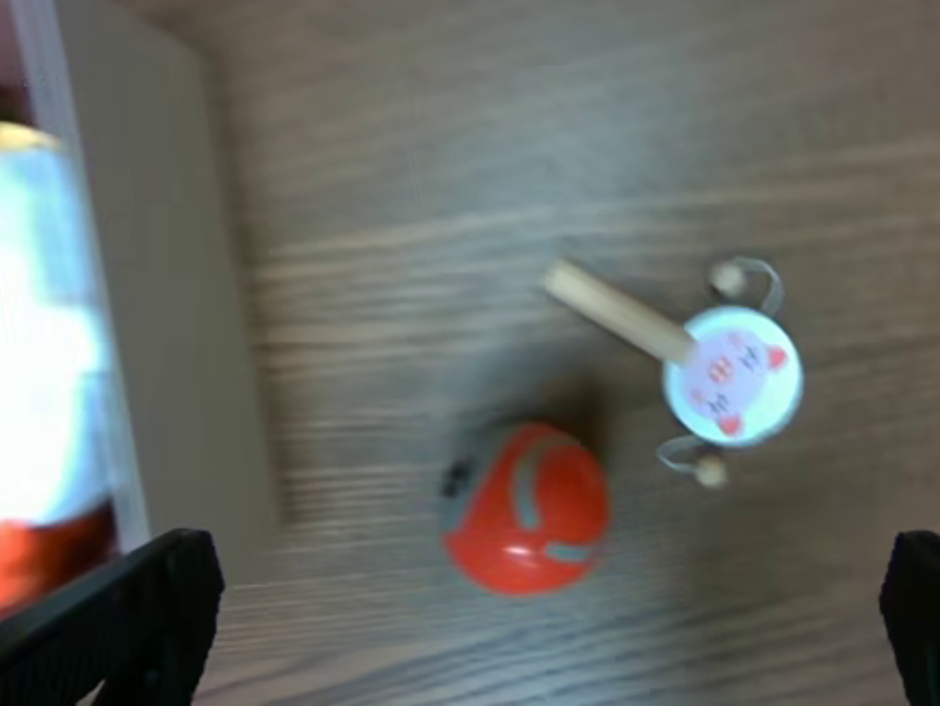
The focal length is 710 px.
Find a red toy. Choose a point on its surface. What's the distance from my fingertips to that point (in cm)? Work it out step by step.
Where the fingertips would meet: at (538, 571), depth ~ 9.5 cm
Red toy: at (529, 497), depth ~ 21.7 cm
Forward = object depth - fingertip depth = 21.7 - 9.5 = 12.2 cm
Right of the fingertips ~ -0.3 cm
Down from the fingertips ~ 2.2 cm
Total distance = sqrt(forward**2 + right**2 + down**2) = sqrt(12.2**2 + (-0.3)**2 + 2.2**2) = 12.4 cm
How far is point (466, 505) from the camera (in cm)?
22.1
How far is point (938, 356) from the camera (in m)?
0.263
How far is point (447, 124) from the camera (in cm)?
26.9
